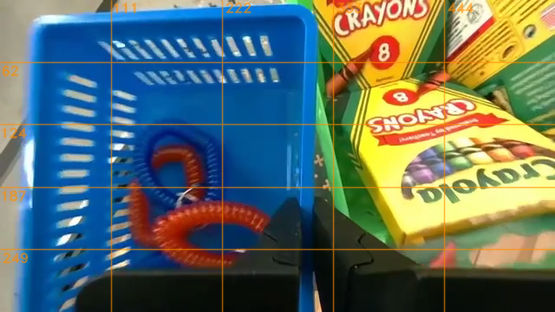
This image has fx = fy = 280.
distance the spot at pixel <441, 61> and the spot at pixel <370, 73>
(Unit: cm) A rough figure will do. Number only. 5
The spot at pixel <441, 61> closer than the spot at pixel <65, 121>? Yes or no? No
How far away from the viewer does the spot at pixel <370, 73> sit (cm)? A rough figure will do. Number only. 17
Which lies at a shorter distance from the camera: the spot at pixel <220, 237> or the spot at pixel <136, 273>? spot at pixel <136, 273>
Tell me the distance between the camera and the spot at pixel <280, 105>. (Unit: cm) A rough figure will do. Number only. 16
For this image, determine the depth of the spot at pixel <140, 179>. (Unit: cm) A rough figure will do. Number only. 15
